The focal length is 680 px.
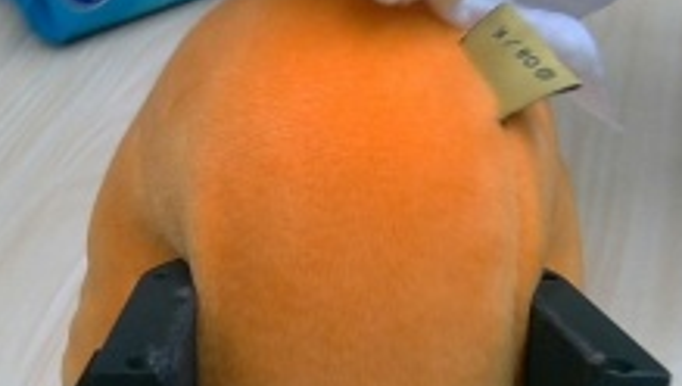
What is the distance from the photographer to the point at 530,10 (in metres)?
0.114

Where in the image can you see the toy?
[359,247]

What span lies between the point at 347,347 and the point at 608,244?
18.2 cm

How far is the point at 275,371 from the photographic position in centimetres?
7.9

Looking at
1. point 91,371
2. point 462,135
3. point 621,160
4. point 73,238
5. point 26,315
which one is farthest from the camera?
point 621,160

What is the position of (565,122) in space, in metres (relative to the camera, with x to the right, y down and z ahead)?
(0.088, -0.027, 0.278)

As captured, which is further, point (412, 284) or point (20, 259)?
point (20, 259)

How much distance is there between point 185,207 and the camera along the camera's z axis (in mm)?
88

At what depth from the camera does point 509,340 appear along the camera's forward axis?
0.275 ft

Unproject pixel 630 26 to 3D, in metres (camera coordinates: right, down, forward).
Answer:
(0.129, -0.073, 0.322)

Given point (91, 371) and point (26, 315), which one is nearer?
point (91, 371)

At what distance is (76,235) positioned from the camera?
0.798 feet

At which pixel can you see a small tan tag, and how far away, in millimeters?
[518, 60], 91 millimeters

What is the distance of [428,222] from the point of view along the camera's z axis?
0.271 feet

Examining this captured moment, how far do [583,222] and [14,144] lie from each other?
22.7 centimetres

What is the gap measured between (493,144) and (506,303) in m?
0.020

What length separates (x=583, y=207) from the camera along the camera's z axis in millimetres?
249

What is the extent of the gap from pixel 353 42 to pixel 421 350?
0.041m

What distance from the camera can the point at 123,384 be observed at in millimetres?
65
